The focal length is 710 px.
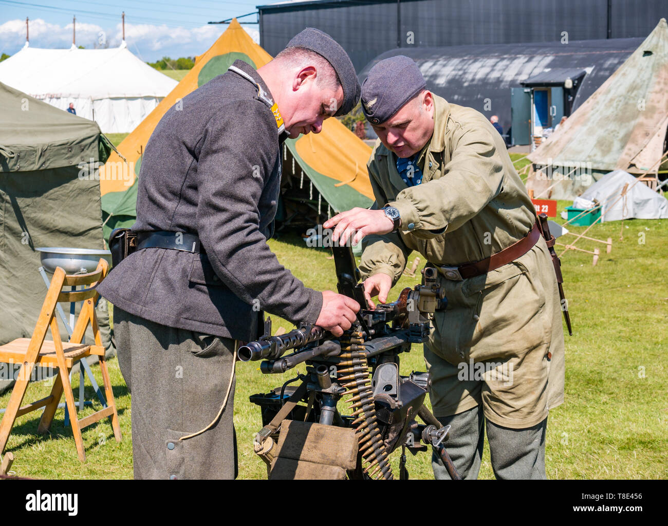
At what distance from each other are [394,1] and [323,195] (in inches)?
1169

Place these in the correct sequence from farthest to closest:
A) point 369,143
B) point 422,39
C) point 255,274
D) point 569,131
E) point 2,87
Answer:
1. point 422,39
2. point 369,143
3. point 569,131
4. point 2,87
5. point 255,274

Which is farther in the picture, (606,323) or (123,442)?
(606,323)

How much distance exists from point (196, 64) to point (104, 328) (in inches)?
218

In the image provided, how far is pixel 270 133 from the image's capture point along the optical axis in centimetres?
228

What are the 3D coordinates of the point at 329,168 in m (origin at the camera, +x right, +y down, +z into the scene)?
(-0.07, -1.48, 11.16)

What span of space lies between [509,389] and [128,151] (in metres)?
8.99

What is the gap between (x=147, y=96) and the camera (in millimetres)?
34000

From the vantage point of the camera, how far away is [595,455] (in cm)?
468

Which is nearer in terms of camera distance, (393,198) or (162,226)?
(162,226)

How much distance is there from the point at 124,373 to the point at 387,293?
3.74ft

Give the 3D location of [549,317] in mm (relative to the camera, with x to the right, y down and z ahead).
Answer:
(1006, 254, 3305)

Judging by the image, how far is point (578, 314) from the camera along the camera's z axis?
26.6 feet

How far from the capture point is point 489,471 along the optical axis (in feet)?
14.8

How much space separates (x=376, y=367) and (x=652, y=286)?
7.90m

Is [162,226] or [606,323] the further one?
[606,323]

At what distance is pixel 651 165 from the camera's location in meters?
15.8

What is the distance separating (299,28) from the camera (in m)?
39.0

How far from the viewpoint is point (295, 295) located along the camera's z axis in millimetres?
2252

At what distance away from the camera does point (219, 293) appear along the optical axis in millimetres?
2406

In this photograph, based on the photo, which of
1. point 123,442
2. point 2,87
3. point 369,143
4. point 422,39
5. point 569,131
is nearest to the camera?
point 123,442

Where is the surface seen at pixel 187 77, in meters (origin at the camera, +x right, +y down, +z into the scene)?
(-2.26, -2.87, 10.95)

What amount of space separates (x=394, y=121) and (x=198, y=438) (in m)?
1.45
